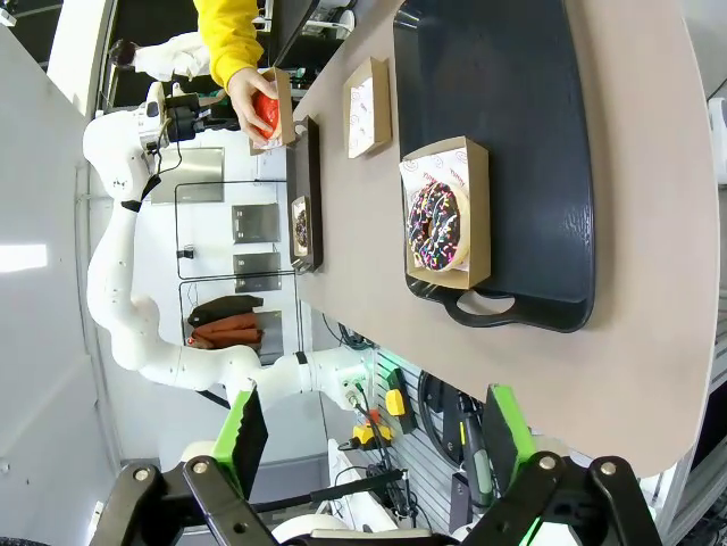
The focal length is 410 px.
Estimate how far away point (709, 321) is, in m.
0.194
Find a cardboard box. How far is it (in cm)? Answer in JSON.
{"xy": [460, 279], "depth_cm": 40.2}
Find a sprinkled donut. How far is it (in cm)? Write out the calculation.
Location: (437, 226)
Endpoints: (437, 181), (437, 271)
Size in pixels = 271 − 181 = 90 px
Real size ≈ 9.4 cm
Distance = focal length × real size / size in pixels = 410 × 9.4 / 90 = 42.8 cm
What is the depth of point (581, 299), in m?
0.295
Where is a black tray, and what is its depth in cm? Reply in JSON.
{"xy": [489, 67], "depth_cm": 36.2}
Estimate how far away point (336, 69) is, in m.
0.803
